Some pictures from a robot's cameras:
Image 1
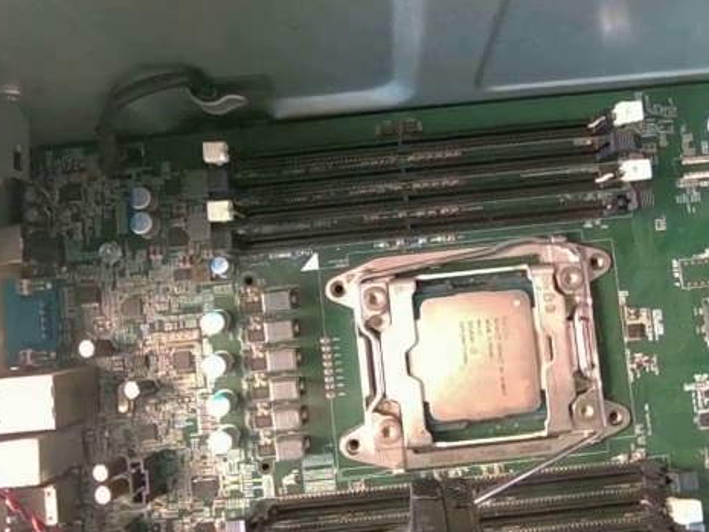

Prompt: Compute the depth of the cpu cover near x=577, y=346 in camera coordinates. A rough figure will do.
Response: 21 cm or so.

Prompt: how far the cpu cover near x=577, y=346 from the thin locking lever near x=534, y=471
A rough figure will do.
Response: That's roughly 5 cm.

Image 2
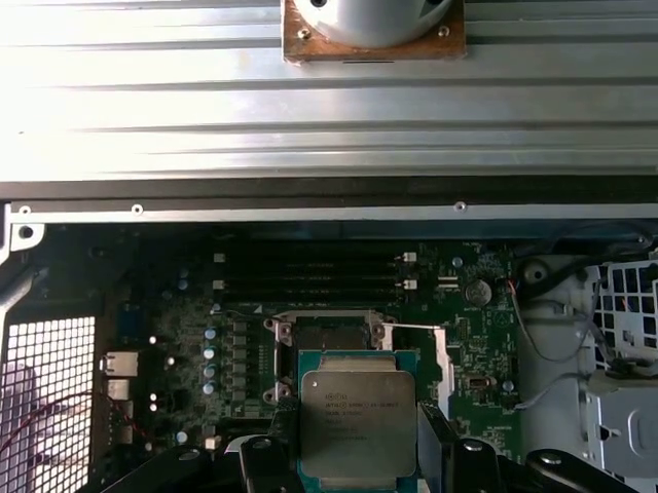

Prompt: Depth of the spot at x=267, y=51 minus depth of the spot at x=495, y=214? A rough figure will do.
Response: 19 cm more distance.

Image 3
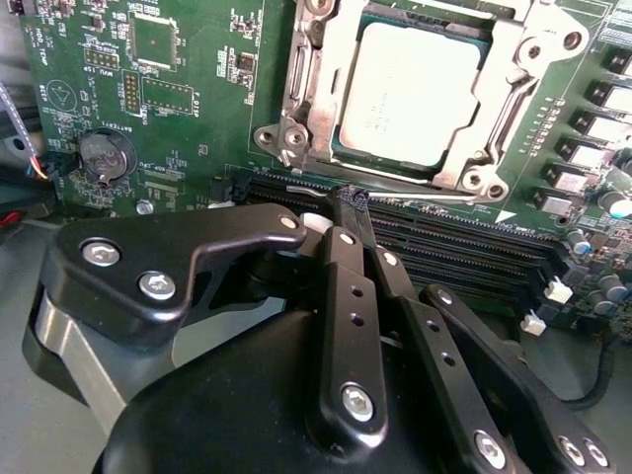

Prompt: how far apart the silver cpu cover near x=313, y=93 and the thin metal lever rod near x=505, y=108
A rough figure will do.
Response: Around 7 cm, point to point.

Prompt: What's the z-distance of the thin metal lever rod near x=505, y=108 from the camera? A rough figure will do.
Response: 13 cm or so.

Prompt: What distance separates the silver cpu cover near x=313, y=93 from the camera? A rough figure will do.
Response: Its depth is about 14 cm.

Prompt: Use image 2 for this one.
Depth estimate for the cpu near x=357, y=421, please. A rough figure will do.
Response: Close to 15 cm.

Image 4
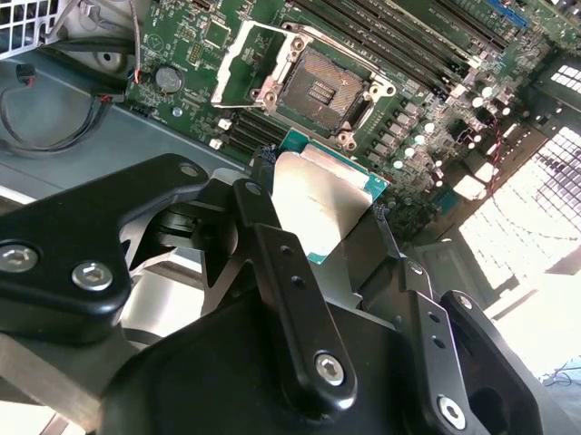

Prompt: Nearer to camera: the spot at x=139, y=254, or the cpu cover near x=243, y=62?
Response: I'd say the spot at x=139, y=254.

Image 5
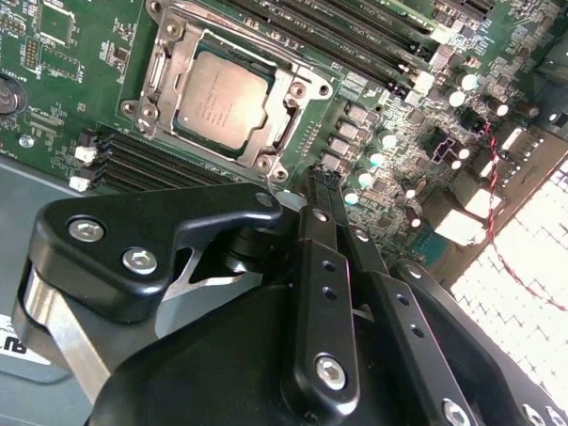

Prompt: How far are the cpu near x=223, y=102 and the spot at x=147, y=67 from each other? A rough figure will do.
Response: That's roughly 5 cm.

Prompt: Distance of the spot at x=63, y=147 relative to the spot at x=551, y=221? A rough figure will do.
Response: I get 27 cm.

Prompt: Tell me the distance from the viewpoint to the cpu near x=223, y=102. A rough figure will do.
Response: It's roughly 20 cm from the lens.

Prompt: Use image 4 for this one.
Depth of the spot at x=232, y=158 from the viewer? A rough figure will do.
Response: Looks like 33 cm.

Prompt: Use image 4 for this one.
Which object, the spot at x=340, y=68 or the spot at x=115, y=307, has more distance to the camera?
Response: My answer is the spot at x=340, y=68.

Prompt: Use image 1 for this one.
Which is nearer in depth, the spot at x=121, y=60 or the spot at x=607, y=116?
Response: The spot at x=121, y=60 sits closer.

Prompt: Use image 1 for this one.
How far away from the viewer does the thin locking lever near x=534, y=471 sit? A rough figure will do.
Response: 21 cm, roughly.

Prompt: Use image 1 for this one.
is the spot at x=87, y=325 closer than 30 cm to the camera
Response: Yes.

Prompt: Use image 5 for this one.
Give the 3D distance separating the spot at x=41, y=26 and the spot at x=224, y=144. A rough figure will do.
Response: Looks like 11 cm.

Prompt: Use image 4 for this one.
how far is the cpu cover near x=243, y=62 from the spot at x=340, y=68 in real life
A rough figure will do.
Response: Close to 8 cm.

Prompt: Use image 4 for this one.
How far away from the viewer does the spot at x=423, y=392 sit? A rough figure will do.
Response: 7 cm or so.

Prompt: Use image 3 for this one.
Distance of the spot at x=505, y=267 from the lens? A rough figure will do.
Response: About 17 cm.

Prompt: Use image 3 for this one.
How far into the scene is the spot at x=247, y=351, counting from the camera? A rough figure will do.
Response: About 7 cm.

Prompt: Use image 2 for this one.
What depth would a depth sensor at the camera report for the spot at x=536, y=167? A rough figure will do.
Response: Estimated at 34 cm.

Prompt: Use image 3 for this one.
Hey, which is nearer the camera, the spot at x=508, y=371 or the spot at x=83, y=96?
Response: Looks like the spot at x=508, y=371.

